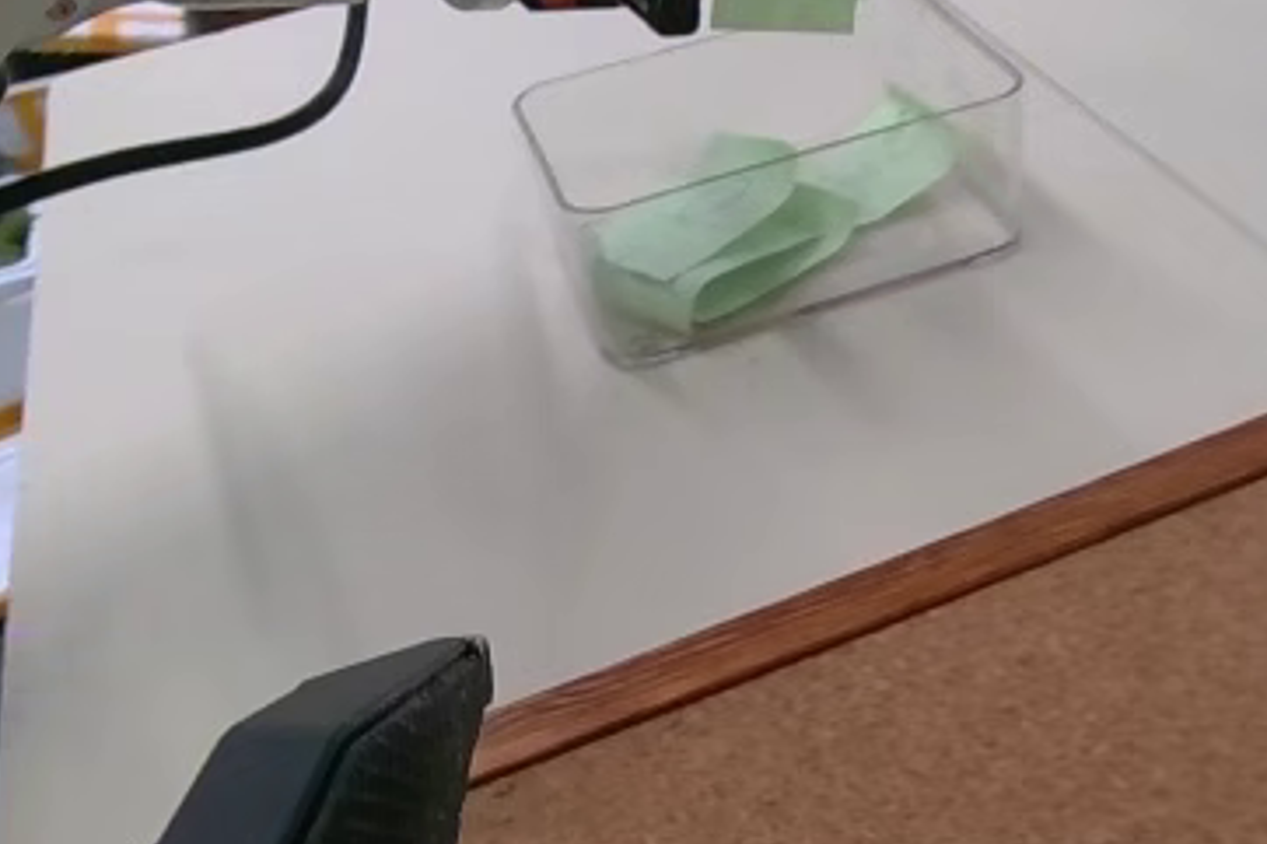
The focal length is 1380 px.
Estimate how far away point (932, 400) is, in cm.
38.0
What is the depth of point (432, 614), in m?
0.343
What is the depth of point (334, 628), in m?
0.345
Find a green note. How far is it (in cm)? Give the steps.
Pixel: (894, 152)
Edge pixels: (843, 194), (936, 120)
Size in the image = √((936 - 843)² + (194 - 120)²) = 119 px
Real size ≈ 3.6 cm
Distance from the camera = focal length · real size / size in the image = 1380 · 3.6 / 119 = 41.7 cm
